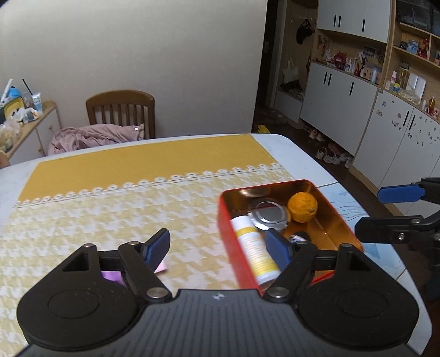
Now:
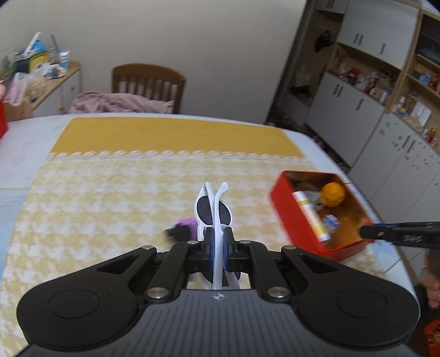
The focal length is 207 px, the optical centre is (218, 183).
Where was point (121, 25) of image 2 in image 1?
[85, 57]
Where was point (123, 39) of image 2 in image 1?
[89, 70]
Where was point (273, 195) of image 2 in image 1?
[218, 221]
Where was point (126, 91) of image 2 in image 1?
[103, 120]
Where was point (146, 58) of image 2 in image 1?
[116, 84]
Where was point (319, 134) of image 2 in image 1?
[316, 128]
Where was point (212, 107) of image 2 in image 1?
[193, 121]
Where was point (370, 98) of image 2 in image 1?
[362, 80]
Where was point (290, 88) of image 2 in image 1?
[280, 86]
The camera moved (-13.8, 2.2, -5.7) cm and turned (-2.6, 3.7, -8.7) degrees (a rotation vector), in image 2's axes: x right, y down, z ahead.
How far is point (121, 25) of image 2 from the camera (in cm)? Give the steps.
Same point in image 1: (85, 57)
Lens distortion: too large to triangulate
Depth ≈ 76.2 cm
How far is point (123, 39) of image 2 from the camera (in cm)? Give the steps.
Same point in image 1: (89, 70)
Lens distortion: too large to triangulate
Depth ≈ 82.4 cm
